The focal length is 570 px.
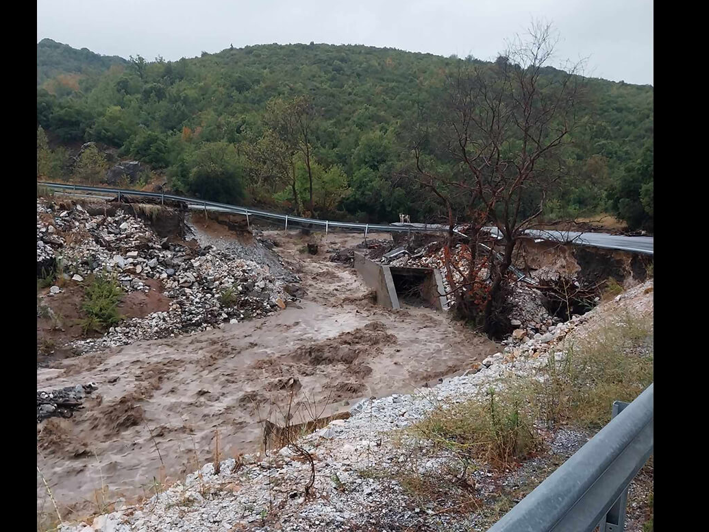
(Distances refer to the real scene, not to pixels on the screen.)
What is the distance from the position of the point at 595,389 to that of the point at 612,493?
2905 millimetres

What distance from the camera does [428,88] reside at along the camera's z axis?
1610 inches

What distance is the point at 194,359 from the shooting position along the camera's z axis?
9.84m

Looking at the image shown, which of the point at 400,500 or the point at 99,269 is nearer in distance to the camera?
the point at 400,500

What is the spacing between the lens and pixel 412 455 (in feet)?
12.1

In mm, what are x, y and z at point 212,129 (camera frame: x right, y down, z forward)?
(-8221, -7845, 32592)

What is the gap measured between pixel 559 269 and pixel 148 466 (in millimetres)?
10370

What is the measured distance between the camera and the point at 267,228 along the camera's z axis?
2290 cm

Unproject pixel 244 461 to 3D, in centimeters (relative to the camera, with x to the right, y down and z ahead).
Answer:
(-85, 151, 438)

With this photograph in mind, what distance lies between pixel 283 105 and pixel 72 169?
33.7 feet

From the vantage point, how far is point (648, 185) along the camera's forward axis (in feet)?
51.4

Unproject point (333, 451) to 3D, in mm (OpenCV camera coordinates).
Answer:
(-160, 1392, 4263)

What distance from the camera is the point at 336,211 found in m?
26.9

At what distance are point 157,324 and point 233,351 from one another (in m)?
2.17

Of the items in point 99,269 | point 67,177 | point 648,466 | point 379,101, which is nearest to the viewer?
point 648,466

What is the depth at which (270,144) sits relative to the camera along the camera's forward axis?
2719 centimetres

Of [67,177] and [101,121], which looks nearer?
[67,177]

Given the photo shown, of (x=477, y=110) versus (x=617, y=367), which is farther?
(x=477, y=110)

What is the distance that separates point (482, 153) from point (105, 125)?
21.8 meters

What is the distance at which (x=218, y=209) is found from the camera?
1754 cm

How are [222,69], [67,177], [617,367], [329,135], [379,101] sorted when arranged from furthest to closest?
[222,69] > [379,101] > [329,135] > [67,177] > [617,367]

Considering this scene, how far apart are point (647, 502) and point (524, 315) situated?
351 inches

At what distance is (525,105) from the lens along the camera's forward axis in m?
10.4
